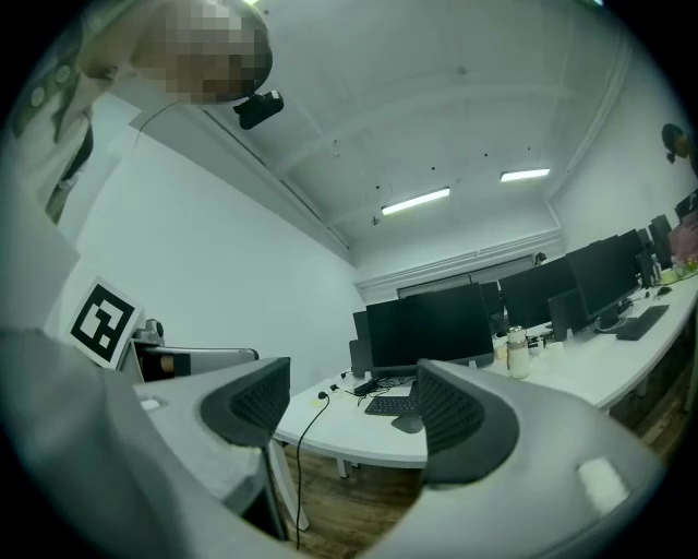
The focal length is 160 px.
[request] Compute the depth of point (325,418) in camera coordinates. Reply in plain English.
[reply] Point (325,418) appears at a camera distance of 50.3 cm.
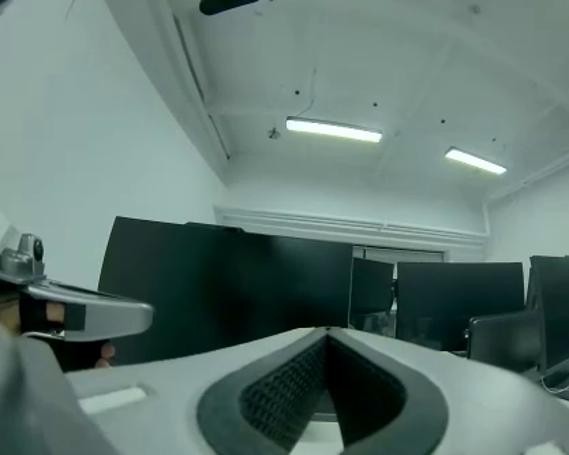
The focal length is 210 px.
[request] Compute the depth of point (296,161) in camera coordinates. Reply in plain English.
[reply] Point (296,161) appears at a camera distance of 392.0 cm.
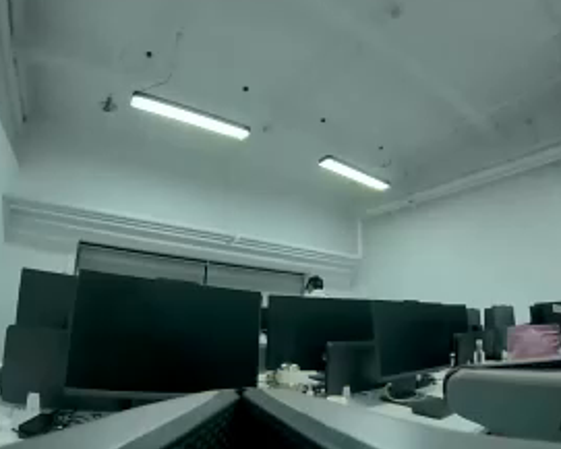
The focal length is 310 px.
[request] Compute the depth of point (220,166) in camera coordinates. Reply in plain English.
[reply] Point (220,166) appears at a camera distance of 457.3 cm.
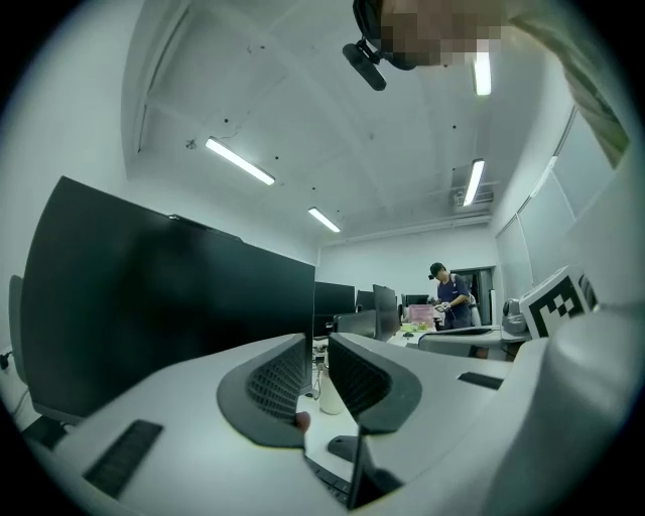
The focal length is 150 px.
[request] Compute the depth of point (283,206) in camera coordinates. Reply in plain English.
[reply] Point (283,206) appears at a camera distance of 396.0 cm.
